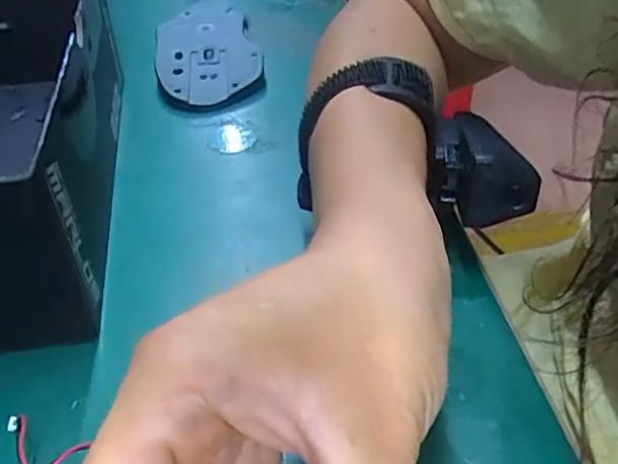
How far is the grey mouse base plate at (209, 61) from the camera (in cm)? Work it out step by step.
Endpoints: (208, 2), (208, 108)
True size ≈ 7.6 cm
Size in the image = 108 - 2 = 106 px
Focal length ≈ 560 px
Distance from the camera = focal length × true size / size in the image = 560 × 7.6 / 106 = 40.2 cm
